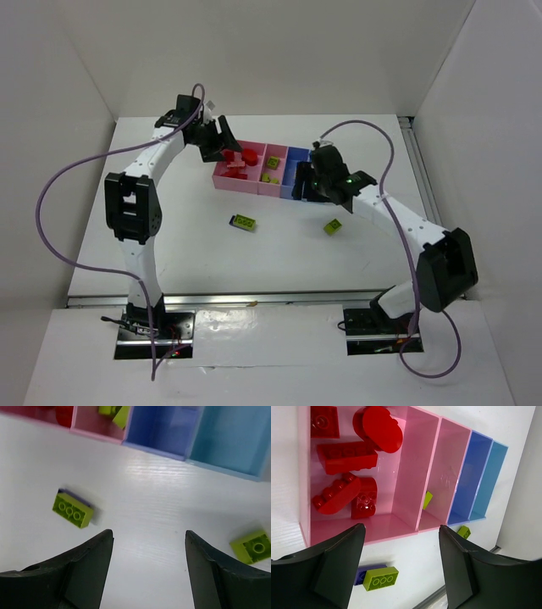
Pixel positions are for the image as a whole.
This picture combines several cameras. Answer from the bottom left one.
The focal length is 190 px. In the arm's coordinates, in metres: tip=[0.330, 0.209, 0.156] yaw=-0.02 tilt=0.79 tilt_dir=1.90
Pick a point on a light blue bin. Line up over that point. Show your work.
Light blue bin: pixel (239, 433)
Going straight down, the gripper lands at: (183, 510)
Offset right in the image ≈ 0.070 m
Offset up in the image ≈ 0.101 m
Image right, in the arm's axes = (cos(yaw), sin(yaw)) = (cos(-0.02), sin(-0.02)) = (1.000, -0.020)
Image up, in the arm's axes = (-sin(yaw), cos(yaw)) = (0.020, 1.000)
Move = offset right · image right + offset up · image up = 0.070 · (1.000, -0.020) + 0.101 · (0.020, 1.000) = (0.072, 0.100) m
Goal = tip + move = (0.330, 0.209) + (0.072, 0.100) = (0.402, 0.309) m
Length of the move = √(0.072² + 0.100²) = 0.123 m
Already lined up (within 0.02 m)? 0.123 ≥ 0.02, so no
